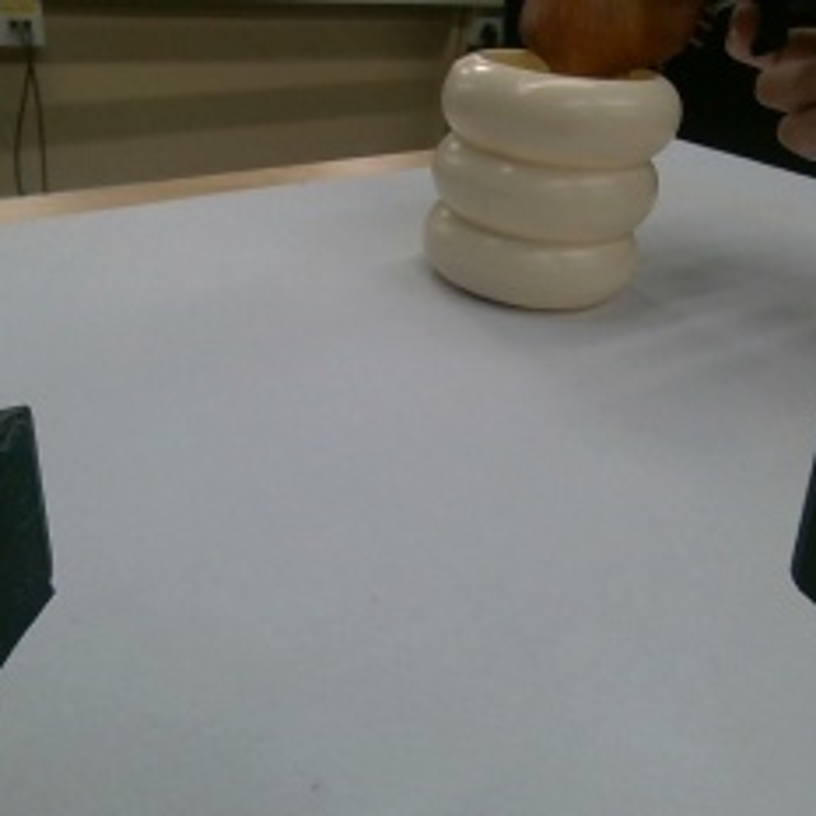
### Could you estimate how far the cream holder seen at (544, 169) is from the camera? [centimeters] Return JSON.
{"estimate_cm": 31.9}

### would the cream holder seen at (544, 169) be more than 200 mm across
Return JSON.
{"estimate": false}

